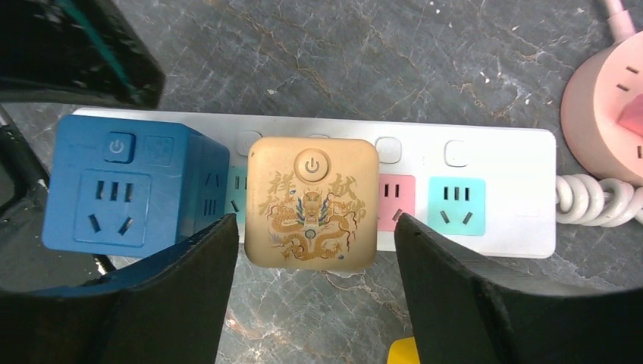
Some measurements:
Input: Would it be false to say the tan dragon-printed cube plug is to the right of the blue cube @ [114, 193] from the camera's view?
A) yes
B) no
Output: B
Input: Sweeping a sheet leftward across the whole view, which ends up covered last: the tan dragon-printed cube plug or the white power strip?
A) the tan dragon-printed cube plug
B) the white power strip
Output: A
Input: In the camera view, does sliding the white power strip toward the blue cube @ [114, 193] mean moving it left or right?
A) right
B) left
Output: B
